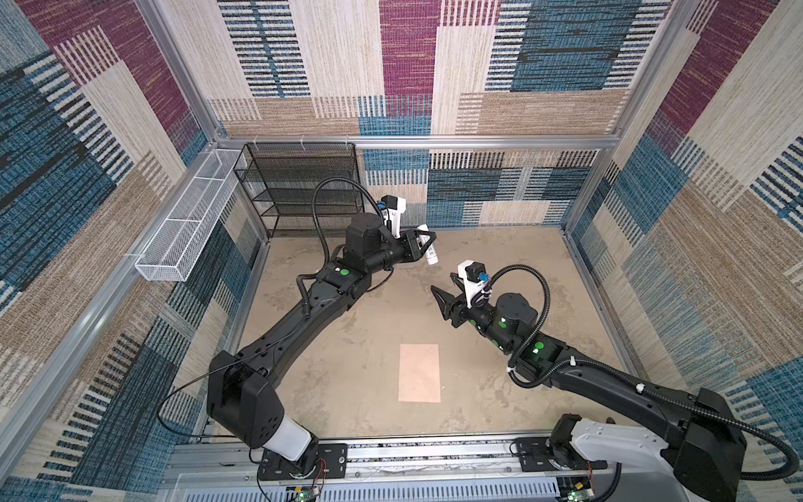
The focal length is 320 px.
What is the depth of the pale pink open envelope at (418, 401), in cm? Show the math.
Actual size: about 11.4 cm
Endpoints: (397, 400), (440, 402)
Size in the image = sqrt((440 - 397)^2 + (402 - 400)^2) = 43 px
Depth = focal length * actual size / size in the image = 320 * 11.4 / 43 = 84.8 cm
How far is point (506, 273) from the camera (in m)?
0.586
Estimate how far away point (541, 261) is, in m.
1.124
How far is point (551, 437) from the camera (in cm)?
67.4
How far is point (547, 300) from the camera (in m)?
0.548
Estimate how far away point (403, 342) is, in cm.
93.8
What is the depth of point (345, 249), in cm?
59.0
